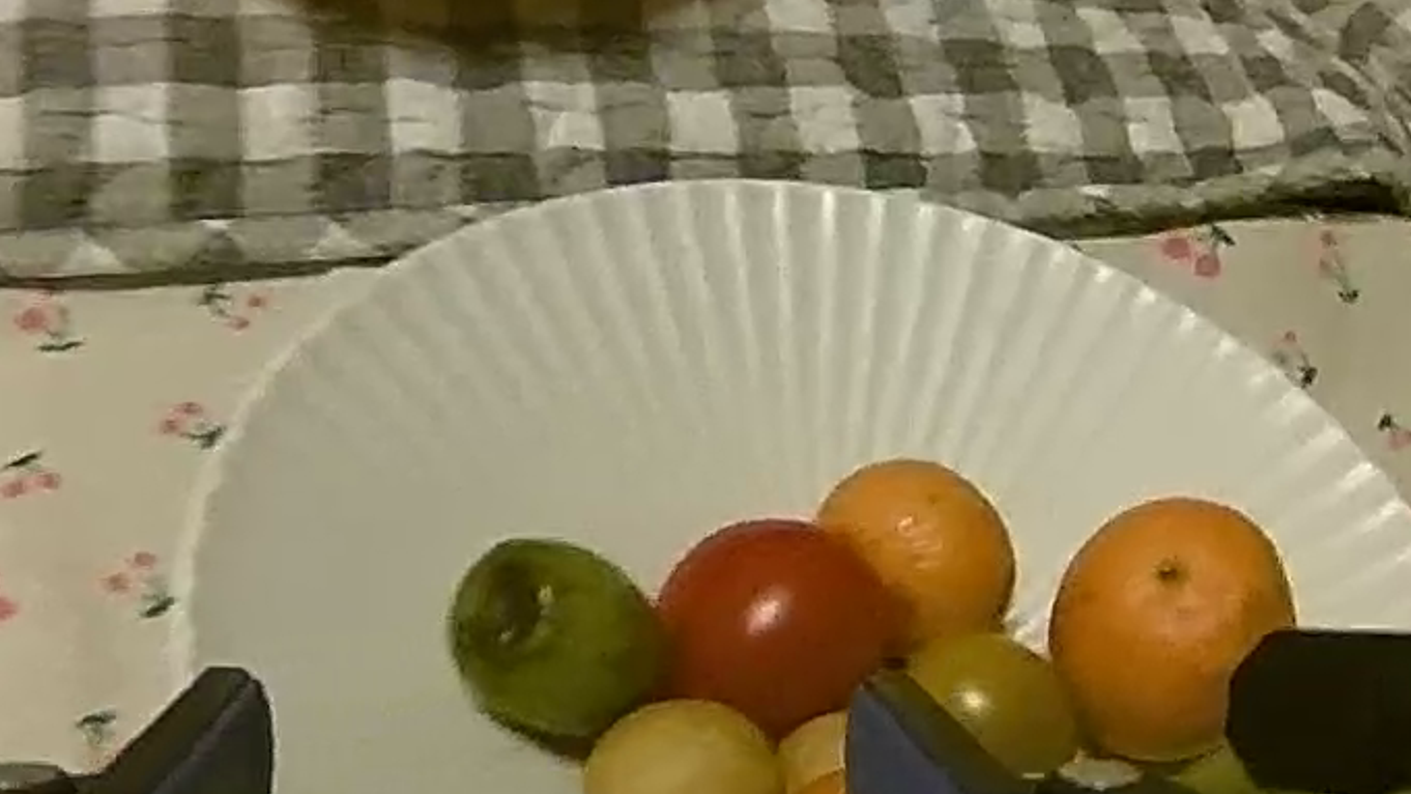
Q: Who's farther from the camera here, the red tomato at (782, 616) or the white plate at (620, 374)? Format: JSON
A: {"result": "white plate"}
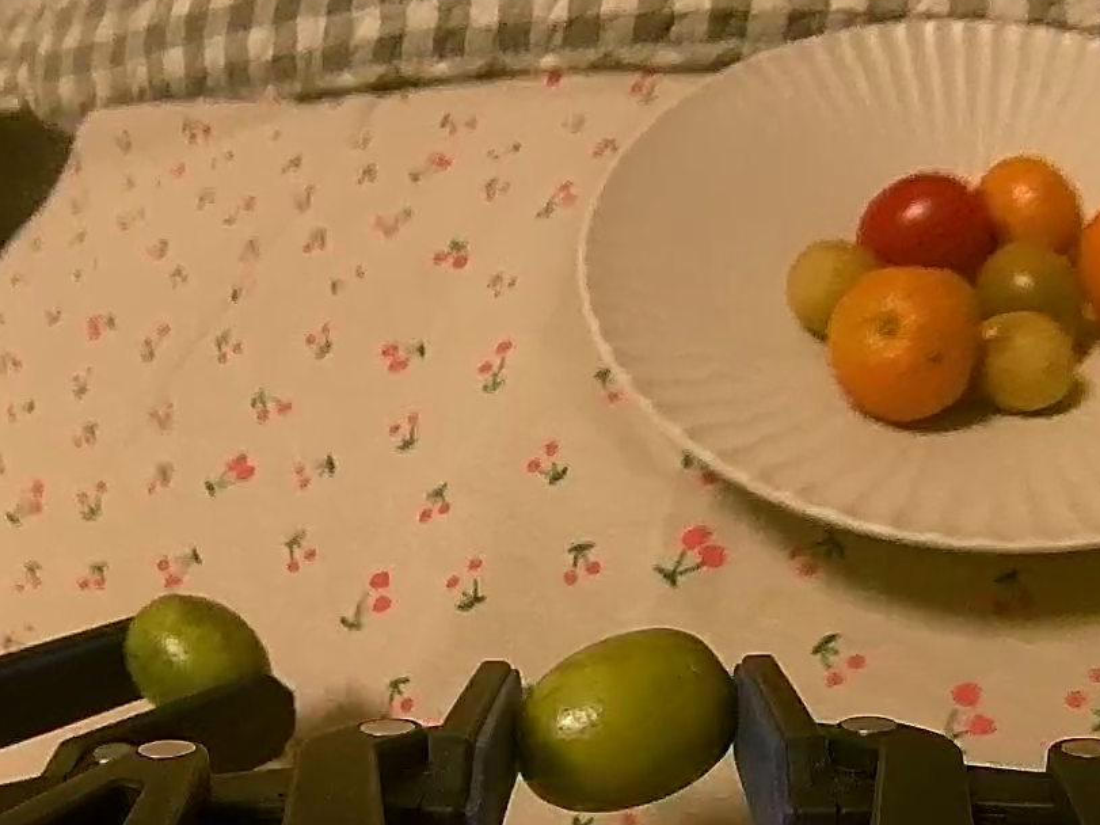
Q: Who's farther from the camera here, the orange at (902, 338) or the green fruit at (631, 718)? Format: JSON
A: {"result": "orange"}
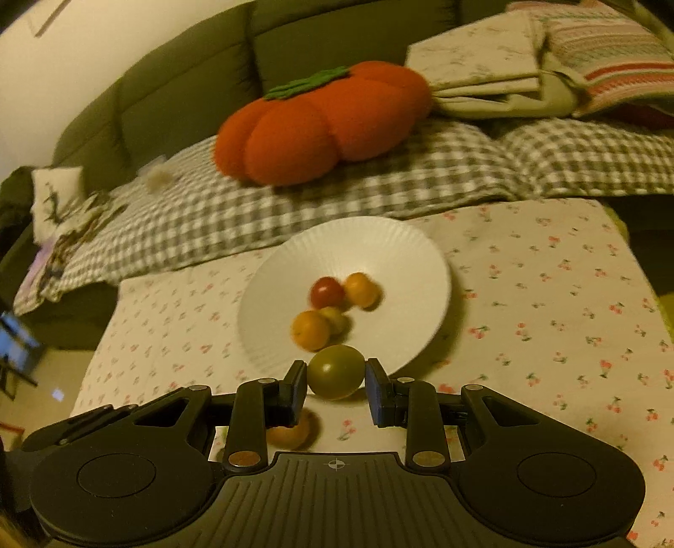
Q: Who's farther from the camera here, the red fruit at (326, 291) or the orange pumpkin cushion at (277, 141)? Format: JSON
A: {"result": "orange pumpkin cushion"}
